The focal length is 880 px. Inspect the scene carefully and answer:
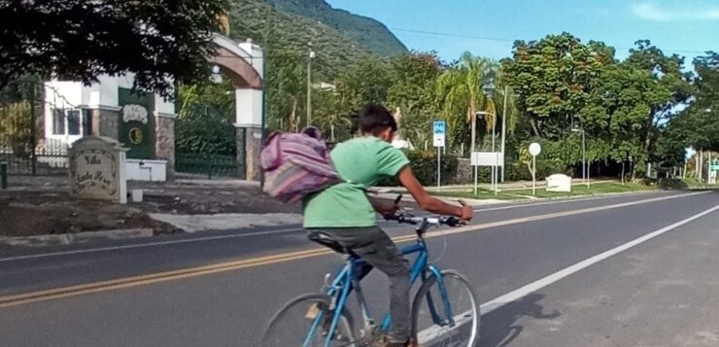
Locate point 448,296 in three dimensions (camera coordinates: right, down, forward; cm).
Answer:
(62, 86, 616)

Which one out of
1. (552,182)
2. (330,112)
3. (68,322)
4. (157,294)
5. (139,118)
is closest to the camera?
(68,322)

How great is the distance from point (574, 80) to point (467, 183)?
16.1 metres

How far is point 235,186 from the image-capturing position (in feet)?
109

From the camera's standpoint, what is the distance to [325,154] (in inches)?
203

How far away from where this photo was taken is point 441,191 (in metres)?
39.1

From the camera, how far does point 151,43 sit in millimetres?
18562

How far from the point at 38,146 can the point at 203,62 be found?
12.7 m

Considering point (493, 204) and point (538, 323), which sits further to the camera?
point (493, 204)

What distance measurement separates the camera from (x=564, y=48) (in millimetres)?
64312

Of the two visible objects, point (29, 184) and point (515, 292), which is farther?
point (29, 184)

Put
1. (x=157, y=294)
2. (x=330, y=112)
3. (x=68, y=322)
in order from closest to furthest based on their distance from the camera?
(x=68, y=322), (x=157, y=294), (x=330, y=112)

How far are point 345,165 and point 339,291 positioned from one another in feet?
2.43

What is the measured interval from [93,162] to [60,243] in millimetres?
5810

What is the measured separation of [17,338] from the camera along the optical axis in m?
7.01

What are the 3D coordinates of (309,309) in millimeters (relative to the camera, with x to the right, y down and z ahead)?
(-288, 782, 5074)

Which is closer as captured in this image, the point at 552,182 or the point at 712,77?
the point at 552,182

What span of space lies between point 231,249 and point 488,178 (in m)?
43.4

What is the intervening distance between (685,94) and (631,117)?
799 centimetres

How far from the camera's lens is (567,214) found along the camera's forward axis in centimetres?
2553

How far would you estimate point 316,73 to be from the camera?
77.8 m

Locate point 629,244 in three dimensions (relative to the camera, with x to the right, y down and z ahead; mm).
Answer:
(4964, 1306, 16250)

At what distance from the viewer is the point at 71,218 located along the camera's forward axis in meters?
17.7
